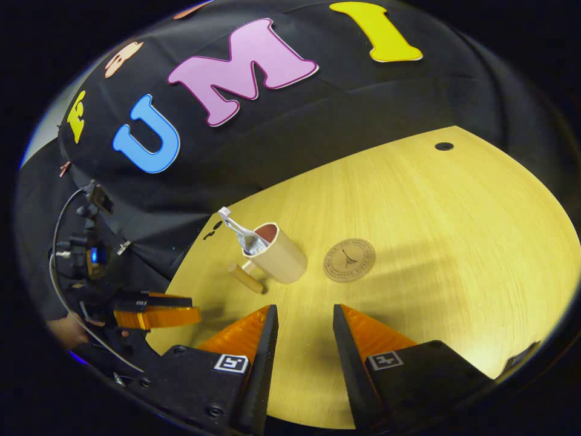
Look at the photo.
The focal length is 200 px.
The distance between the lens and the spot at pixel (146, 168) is 600 mm.
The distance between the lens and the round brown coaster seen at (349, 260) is 305 mm.
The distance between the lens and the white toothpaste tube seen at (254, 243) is 313 mm.
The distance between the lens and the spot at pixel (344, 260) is 312 mm.
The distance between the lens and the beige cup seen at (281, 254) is 306 mm.
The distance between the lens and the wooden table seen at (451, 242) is 211 mm.
